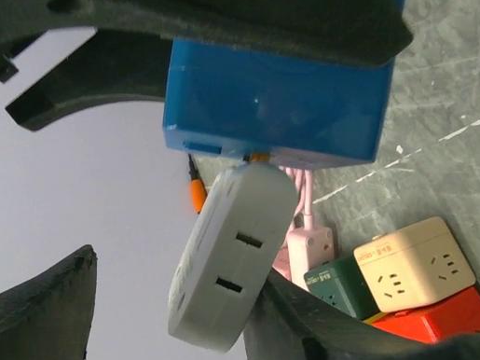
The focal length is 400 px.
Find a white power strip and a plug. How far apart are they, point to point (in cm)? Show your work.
White power strip: pixel (233, 247), depth ≈ 10.6 cm
Plug: pixel (414, 267), depth ≈ 29.4 cm
Difference in the image plane ≈ 15.9 cm
Depth difference = 29.4 − 10.6 = 18.8 cm
Distance = √(difference in the image plane² + depth difference²) = √(15.9² + 18.8²) = 24.6 cm
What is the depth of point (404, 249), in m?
0.30
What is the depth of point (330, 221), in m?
0.45
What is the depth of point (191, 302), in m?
0.11
